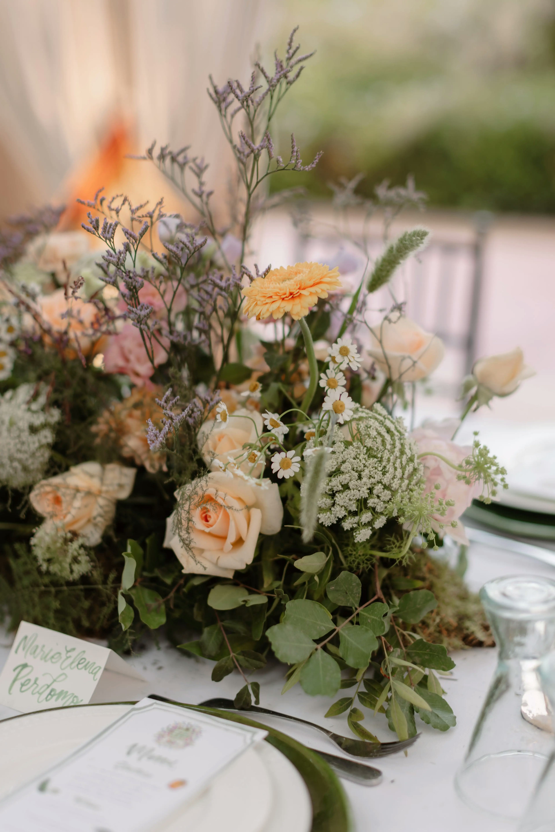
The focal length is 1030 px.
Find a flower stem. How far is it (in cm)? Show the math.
Location: (310, 366)
Edge pixels: (303, 318), (307, 413)
Size in the image = √((307 − 303)² + (413 − 318)²) = 95 px
Actual size ≈ 6.3 cm
Distance = focal length × actual size ÷ size in the image = 1030 × 6.3 ÷ 95 = 68.3 cm
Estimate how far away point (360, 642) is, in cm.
64.1
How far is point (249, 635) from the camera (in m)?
0.705
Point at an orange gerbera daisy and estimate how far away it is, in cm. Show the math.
Location: (290, 290)
Edge pixels: (245, 305), (339, 274)
Size in the image = √((339 − 245)² + (305 − 274)²) = 99 px
Actual size ≈ 6.1 cm
Distance = focal length × actual size ÷ size in the image = 1030 × 6.1 ÷ 99 = 63.5 cm
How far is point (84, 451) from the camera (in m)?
0.824
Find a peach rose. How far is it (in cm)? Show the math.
Location: (224, 523)
Edge pixels: (177, 556), (276, 486)
Size in the image = √((276 − 177)² + (556 − 486)²) = 121 px
Actual size ≈ 7.9 cm
Distance = focal length × actual size ÷ size in the image = 1030 × 7.9 ÷ 121 = 67.2 cm
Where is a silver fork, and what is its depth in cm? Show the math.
Location: (329, 734)
Edge pixels: (201, 702), (403, 750)
Size in the image = √((403 − 201)² + (750 − 702)²) = 208 px
Actual size ≈ 12.7 cm
Distance = focal length × actual size ÷ size in the image = 1030 × 12.7 ÷ 208 = 62.9 cm
